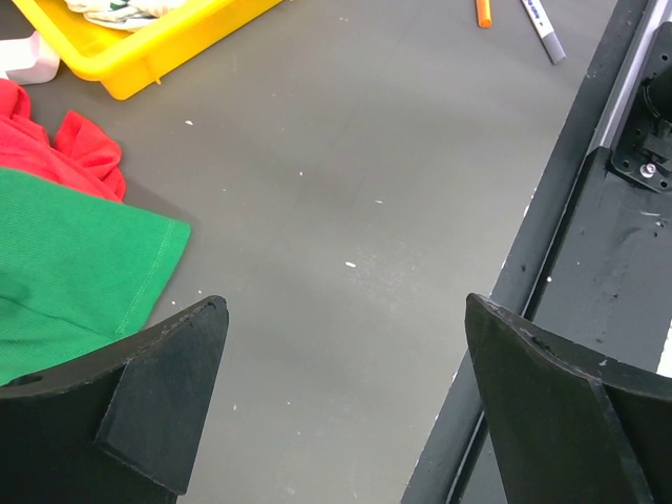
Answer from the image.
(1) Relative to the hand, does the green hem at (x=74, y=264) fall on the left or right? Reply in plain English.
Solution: Confirmed: left.
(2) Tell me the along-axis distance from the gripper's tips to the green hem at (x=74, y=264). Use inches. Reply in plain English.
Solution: 3.1 in from the fingertips.
